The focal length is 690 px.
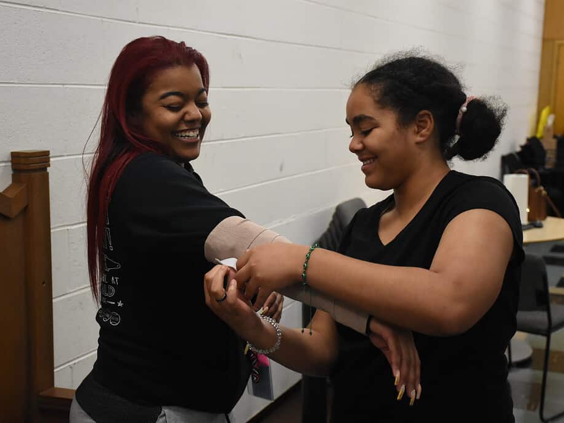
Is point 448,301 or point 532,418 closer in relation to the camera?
point 448,301

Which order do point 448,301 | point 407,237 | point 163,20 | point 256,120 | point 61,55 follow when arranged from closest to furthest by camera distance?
1. point 448,301
2. point 407,237
3. point 61,55
4. point 163,20
5. point 256,120

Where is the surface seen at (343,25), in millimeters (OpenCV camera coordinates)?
(330, -995, 3711)

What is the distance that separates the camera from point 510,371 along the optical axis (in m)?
3.82

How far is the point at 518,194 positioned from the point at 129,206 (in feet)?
10.8

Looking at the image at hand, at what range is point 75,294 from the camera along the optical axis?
2078 mm

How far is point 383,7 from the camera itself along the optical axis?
13.8 ft

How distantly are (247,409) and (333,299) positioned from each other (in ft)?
6.96

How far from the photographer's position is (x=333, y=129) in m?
3.74

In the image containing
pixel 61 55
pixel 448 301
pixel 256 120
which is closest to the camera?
pixel 448 301

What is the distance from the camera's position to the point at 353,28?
3833 millimetres

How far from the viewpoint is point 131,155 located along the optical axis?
119 cm

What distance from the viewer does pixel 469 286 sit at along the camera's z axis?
3.39 feet

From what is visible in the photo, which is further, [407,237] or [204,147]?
[204,147]

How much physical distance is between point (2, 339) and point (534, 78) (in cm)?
923

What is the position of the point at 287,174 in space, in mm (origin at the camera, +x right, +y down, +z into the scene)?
(26, -174, 3280)

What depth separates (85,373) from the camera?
216cm

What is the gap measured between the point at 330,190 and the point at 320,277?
2737 mm

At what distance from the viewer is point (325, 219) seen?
372 cm

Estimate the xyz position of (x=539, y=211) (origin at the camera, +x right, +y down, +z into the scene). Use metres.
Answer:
(1.57, 0.00, 4.24)

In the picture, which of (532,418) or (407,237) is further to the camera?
(532,418)

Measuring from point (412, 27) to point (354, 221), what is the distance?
359 cm

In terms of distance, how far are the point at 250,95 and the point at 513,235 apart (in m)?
1.94
